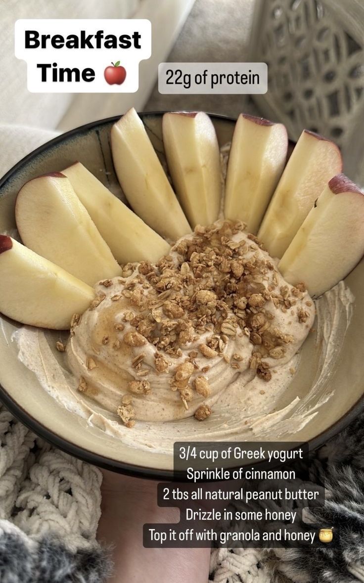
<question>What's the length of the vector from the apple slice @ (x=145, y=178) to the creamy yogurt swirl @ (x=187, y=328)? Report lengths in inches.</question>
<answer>Straight line: 3.2 inches.</answer>
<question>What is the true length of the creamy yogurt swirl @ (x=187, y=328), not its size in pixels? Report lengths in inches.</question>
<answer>4.1 inches, roughly.</answer>
